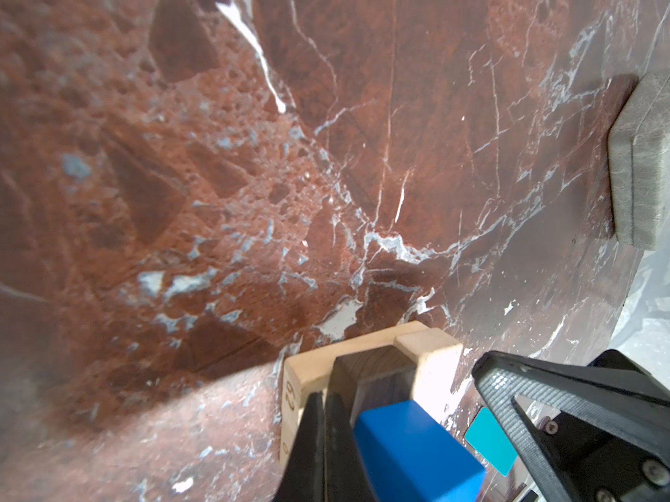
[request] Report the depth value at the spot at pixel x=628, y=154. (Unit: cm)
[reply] 22.7cm from the camera.
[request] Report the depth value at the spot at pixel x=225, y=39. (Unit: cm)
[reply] 7.1cm from the camera.
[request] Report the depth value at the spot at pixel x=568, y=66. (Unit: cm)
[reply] 16.8cm from the camera.
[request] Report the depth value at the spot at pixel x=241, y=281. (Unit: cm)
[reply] 9.1cm from the camera.
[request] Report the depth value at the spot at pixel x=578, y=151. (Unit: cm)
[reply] 20.7cm from the camera.
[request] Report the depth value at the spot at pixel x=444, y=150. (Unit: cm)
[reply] 12.7cm from the camera.
